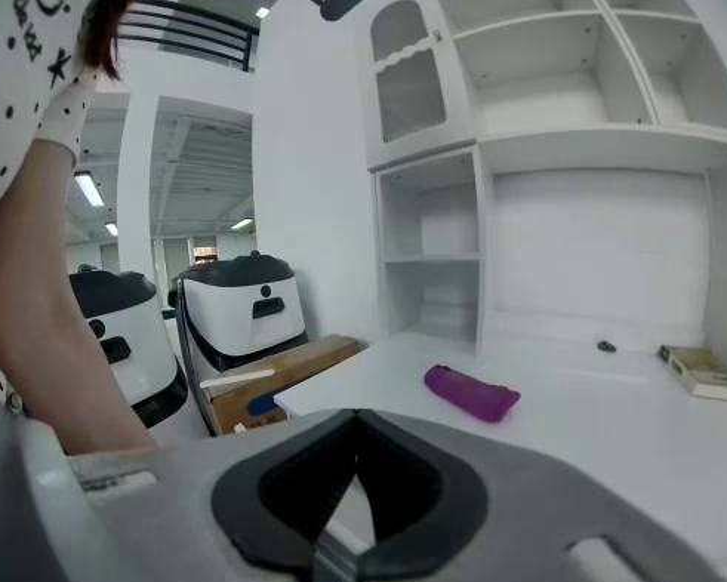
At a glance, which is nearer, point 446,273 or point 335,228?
point 446,273

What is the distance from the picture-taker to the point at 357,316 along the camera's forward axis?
1.02 meters

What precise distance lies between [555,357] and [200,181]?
4.33 metres

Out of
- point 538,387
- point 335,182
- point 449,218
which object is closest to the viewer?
point 538,387

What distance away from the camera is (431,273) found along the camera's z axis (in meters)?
0.78

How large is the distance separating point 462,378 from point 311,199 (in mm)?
1100

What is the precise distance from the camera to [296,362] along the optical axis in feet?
2.46

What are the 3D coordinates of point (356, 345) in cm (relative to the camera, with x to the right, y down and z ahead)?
(-3.1, 23.4, 93.6)

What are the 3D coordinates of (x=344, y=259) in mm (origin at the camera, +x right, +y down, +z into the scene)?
(-89, -146, 1037)

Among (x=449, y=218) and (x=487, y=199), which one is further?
(x=449, y=218)

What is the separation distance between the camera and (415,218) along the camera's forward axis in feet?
2.43

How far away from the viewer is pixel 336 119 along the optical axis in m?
0.93

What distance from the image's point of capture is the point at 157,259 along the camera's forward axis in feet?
15.75

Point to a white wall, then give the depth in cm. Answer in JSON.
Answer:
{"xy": [311, 169], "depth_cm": 109.9}

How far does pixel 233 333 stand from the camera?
32.02 inches

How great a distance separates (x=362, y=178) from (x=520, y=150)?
0.62 meters

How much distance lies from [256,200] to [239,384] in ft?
4.82

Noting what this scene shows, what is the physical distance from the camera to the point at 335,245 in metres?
1.06
